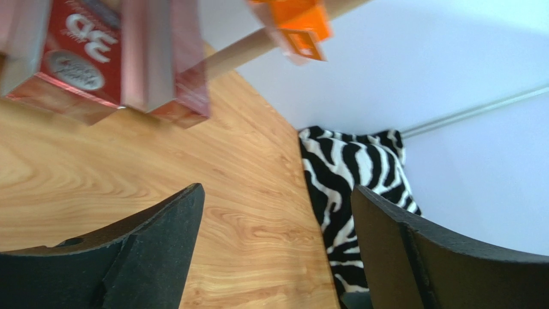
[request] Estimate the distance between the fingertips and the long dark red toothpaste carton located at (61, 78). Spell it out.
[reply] Sixteen centimetres
